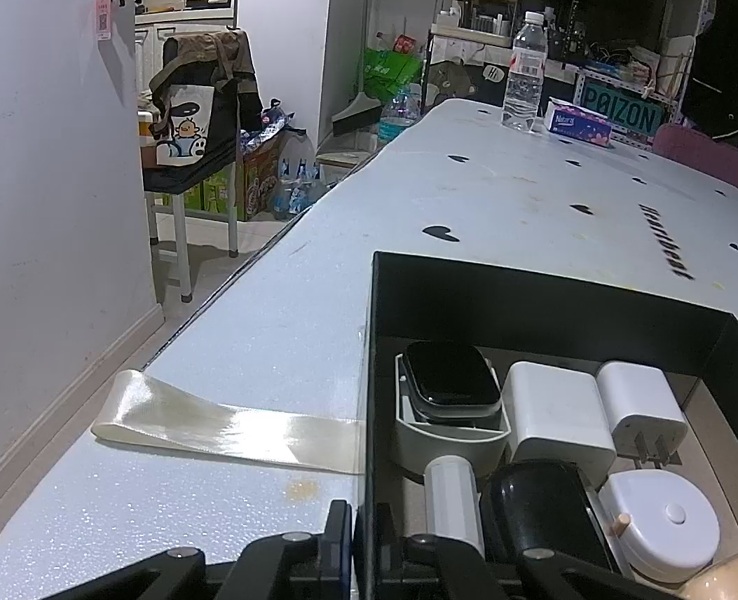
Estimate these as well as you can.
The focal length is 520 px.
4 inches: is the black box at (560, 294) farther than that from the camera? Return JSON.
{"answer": true}

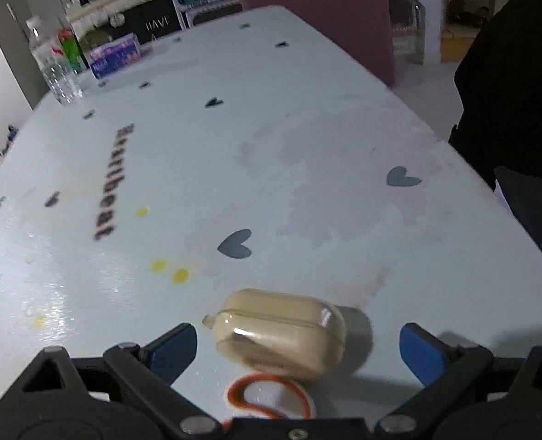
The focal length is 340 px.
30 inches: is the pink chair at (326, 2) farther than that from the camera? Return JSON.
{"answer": true}

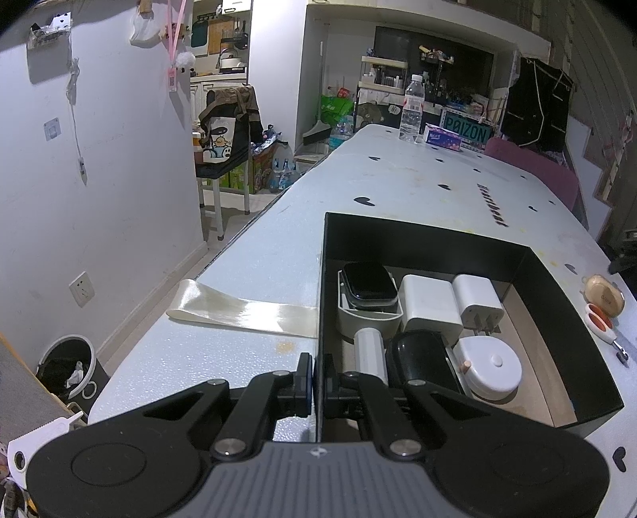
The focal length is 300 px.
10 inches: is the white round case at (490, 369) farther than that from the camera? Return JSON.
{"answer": false}

